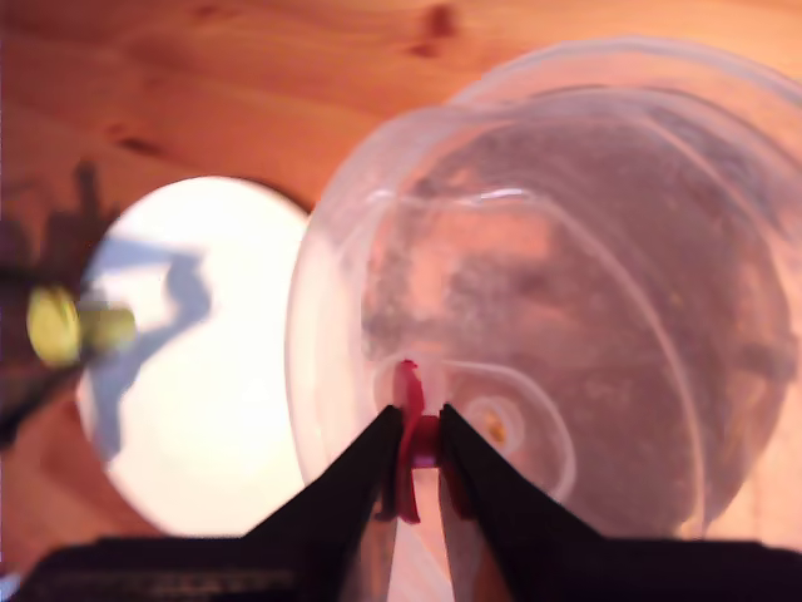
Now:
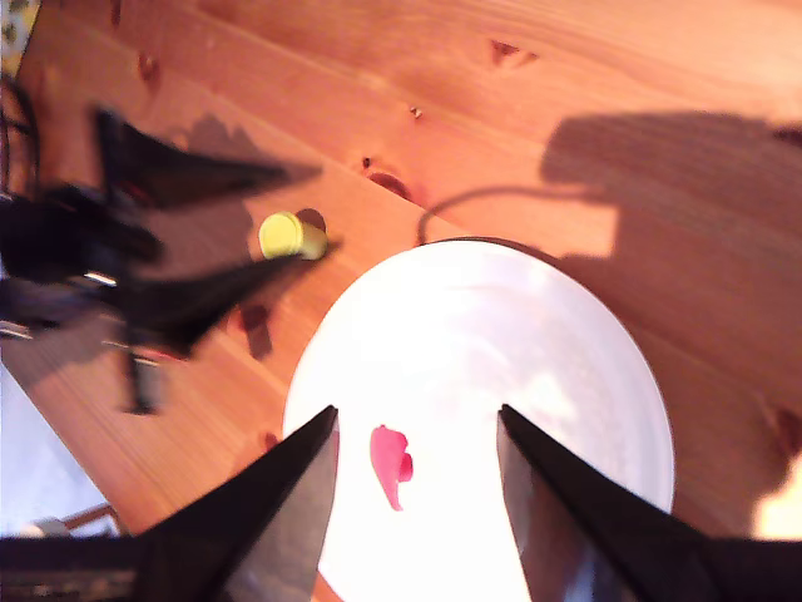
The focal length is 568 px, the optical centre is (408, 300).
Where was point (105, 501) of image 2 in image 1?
out of view
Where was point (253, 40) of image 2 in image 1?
[7, 38]
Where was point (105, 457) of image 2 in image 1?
out of view
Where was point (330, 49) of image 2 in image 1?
[69, 34]
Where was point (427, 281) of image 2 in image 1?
[166, 223]
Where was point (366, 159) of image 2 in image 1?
[111, 127]
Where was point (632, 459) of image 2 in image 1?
[334, 337]
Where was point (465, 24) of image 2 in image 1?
out of view
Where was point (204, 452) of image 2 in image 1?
hidden
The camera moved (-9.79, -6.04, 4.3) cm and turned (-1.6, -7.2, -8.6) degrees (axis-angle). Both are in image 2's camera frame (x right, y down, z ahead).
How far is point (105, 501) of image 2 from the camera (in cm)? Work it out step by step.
Same point in image 1: out of view, so can't triangulate
Estimated depth ≈ 45.5 cm
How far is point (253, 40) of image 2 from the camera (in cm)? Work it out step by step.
Same point in image 1: (7, 38)
Lens distortion: small
Without the rotation = (7, 38) rotated by (1.6, 7.2, 8.6) degrees = (142, -11)
Shift in x = 142 − 253 = -111 px
Pixels from centre = 142 − 408 = -266 px
Depth = (focal length × move right − pixels from centre × move ahead) / shift = (568 × (-9.79) − (-266) × 4.3) / (-111) = (-5560.72 − (-1143.8)) / (-111) = -4416.92 / (-111) = 39.8 cm
